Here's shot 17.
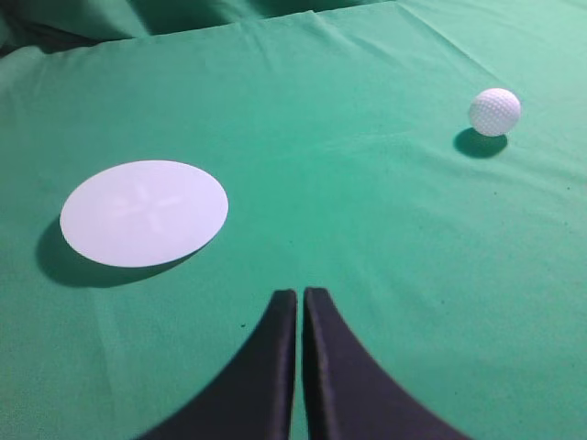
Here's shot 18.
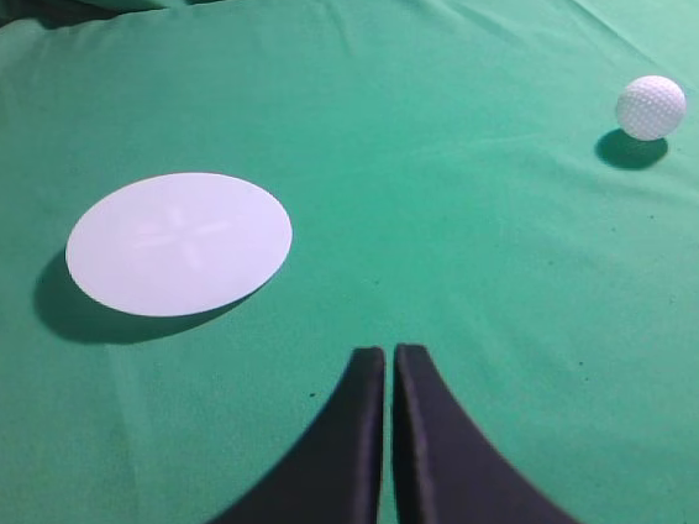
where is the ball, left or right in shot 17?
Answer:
Right
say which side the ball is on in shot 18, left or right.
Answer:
Right
